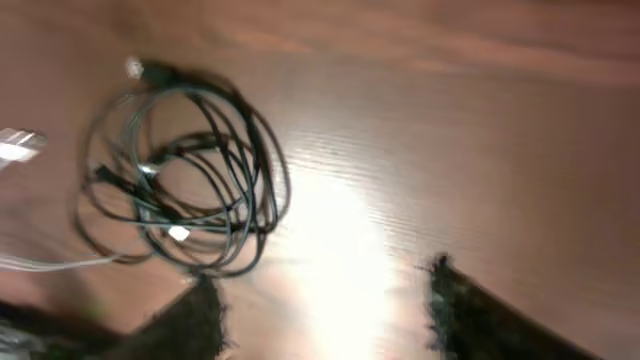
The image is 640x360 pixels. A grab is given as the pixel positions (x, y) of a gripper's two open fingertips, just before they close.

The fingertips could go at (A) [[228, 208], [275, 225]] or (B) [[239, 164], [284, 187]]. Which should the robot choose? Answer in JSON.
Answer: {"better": "A", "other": "slips"}

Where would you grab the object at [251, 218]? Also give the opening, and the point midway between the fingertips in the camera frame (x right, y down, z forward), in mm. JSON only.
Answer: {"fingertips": [[227, 201], [269, 222]], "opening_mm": 45, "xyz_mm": [-64, 31, 303]}

